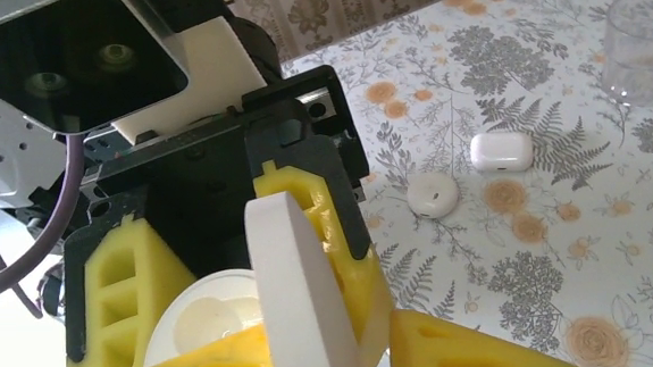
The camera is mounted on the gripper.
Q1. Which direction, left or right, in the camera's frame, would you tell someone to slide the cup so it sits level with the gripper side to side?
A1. left

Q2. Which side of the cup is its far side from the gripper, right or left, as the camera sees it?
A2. right

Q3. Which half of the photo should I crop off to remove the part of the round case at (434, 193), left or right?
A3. right

